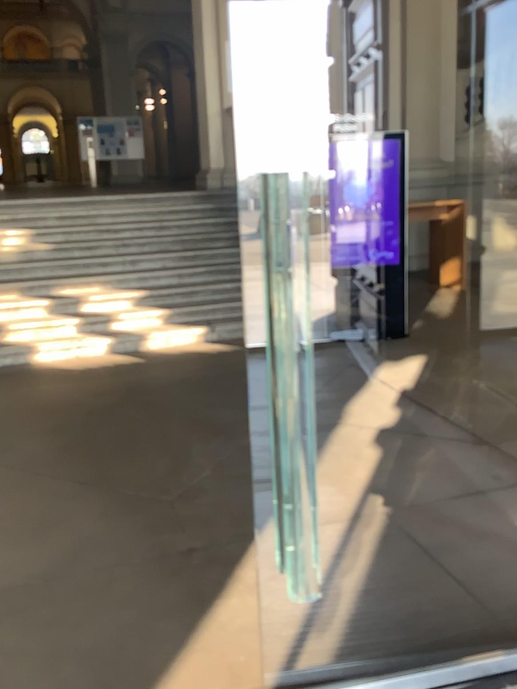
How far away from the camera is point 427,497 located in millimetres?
3291

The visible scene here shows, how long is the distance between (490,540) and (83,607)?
163 cm

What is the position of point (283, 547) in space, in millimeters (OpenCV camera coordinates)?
(101, 816, 2858)

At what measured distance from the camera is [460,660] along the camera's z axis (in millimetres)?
2229

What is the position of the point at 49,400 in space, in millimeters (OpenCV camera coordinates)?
(-1440, 383, 4847)

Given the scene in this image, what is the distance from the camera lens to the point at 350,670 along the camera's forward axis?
2.19 metres

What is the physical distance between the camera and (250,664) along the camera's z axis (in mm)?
2254

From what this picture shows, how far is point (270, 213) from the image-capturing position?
180 cm

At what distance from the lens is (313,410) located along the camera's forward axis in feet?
14.9

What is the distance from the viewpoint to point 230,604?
8.39 ft

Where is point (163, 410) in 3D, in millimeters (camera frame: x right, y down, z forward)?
(-625, 430, 4611)

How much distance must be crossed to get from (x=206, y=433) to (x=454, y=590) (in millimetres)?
1940

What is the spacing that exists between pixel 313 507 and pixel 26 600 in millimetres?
1265

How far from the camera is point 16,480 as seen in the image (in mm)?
3654

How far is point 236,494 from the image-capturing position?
3415mm
